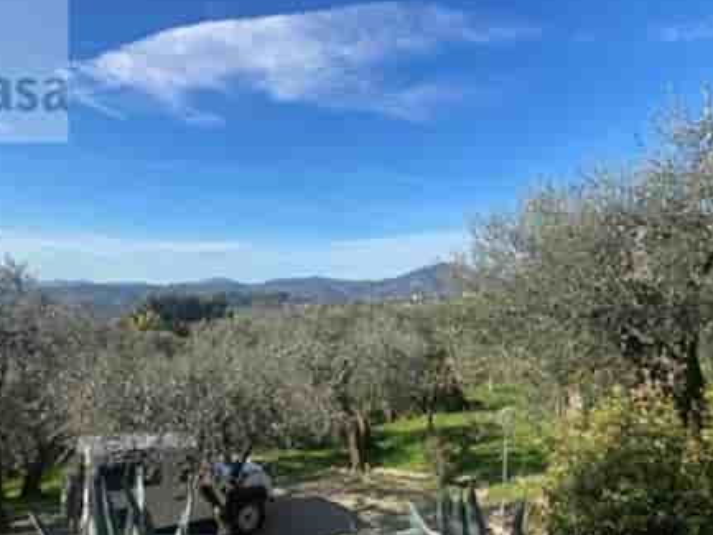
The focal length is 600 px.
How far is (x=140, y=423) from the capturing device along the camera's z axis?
32.4 ft

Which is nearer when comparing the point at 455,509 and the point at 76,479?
the point at 455,509

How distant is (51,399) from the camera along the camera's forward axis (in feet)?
34.4

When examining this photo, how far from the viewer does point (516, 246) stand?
10527 mm

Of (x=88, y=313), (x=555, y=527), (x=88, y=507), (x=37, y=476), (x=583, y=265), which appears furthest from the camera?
(x=37, y=476)

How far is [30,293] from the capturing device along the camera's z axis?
11.4 m

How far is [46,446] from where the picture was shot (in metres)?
13.3

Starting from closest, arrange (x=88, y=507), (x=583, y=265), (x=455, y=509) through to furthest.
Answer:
1. (x=88, y=507)
2. (x=455, y=509)
3. (x=583, y=265)

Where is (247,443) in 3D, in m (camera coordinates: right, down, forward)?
(-1.90, 3.09, 10.24)

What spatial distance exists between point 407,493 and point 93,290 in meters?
19.8

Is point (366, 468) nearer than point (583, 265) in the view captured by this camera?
No

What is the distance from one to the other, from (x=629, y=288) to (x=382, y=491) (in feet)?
26.1

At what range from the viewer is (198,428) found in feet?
32.2

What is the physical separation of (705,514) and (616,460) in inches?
29.9

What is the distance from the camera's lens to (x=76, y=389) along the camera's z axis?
1029 cm

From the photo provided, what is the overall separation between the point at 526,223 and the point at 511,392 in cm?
334

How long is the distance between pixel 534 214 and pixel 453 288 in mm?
2152

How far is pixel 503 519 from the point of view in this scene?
8094 mm

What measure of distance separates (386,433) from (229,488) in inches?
436

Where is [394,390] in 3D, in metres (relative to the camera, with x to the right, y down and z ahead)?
(1.07, 3.60, 17.32)

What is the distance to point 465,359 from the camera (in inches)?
443

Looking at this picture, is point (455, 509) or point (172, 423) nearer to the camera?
point (455, 509)

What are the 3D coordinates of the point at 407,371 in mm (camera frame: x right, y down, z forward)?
(1443, 3031, 17360)
